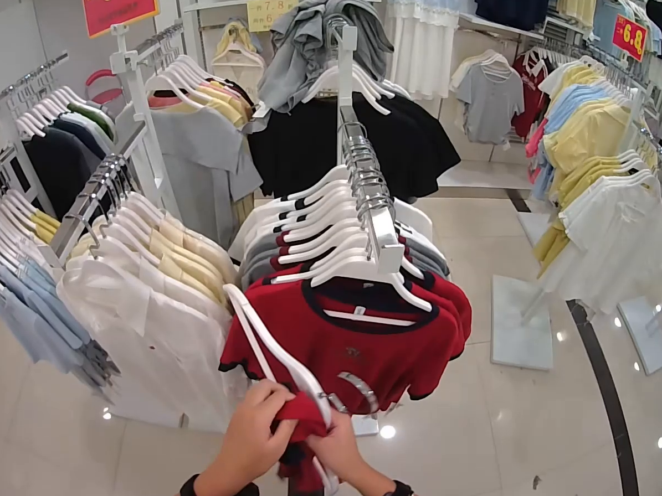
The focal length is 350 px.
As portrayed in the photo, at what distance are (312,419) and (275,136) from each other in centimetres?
61.6

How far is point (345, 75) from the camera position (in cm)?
60.6

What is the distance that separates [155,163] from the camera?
0.72 meters

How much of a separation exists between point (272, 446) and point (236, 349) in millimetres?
309

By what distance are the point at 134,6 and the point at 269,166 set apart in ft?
1.62

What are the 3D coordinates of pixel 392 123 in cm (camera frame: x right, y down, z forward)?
(14.1, -27.5, 72.2)

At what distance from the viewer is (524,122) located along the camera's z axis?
6.815 ft

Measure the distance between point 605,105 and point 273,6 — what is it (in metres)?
1.72

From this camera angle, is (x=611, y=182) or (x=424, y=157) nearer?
(x=424, y=157)

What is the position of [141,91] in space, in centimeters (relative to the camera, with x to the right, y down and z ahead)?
(-39.4, -32.9, 59.0)

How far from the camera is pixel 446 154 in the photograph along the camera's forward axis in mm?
774

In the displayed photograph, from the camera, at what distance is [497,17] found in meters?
1.65

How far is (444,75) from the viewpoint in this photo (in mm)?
1966

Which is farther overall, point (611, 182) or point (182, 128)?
point (611, 182)

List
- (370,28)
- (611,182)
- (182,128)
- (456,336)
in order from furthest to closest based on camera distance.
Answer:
1. (611,182)
2. (182,128)
3. (370,28)
4. (456,336)

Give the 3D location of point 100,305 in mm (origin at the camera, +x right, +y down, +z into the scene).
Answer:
(-461, 124, 574)

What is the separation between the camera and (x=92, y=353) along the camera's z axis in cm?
85.1

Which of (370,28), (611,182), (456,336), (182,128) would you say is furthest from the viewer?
(611,182)

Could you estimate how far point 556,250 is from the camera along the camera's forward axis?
3.906 feet

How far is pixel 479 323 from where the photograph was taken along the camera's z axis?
181.4 cm

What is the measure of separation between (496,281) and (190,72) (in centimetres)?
195.2

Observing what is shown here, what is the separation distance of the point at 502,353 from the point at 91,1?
213.9 centimetres

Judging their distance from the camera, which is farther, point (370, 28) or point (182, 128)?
point (182, 128)
